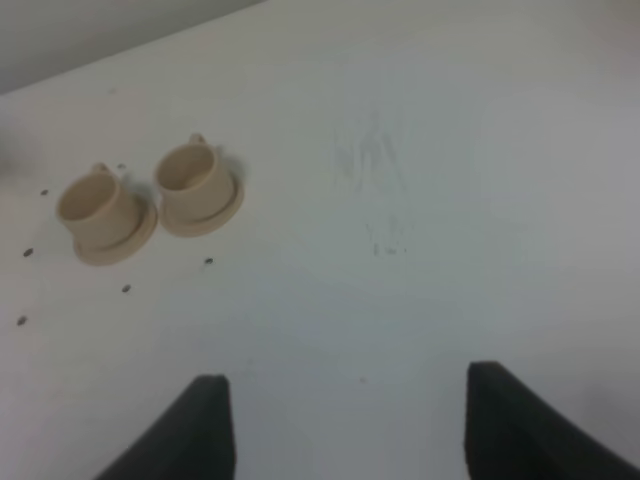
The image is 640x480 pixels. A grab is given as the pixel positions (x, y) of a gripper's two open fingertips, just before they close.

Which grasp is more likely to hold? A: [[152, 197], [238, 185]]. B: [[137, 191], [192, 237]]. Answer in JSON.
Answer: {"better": "A", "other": "slips"}

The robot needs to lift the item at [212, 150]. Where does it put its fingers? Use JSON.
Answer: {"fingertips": [[153, 210], [230, 156]]}

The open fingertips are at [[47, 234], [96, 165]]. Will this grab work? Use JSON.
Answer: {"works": false, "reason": "misses"}

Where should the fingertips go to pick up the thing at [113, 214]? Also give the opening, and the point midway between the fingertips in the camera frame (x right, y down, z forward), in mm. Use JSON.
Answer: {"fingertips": [[57, 242], [146, 189]], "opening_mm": 87, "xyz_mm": [-193, -23, 539]}

